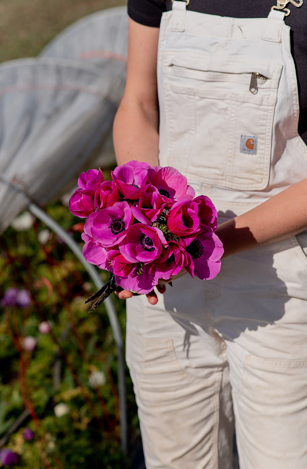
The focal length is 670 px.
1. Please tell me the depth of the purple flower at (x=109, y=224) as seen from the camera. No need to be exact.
I'd say 93 cm.
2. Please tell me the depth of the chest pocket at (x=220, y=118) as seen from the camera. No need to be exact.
I'd say 104 cm.
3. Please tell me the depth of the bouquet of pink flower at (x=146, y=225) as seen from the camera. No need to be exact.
I'd say 90 cm.
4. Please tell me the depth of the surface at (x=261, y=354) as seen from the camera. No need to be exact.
I'd say 107 cm.
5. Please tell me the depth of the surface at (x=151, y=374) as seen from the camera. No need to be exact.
I'd say 118 cm.
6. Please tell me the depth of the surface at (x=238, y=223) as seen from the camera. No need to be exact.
I'd say 101 cm.
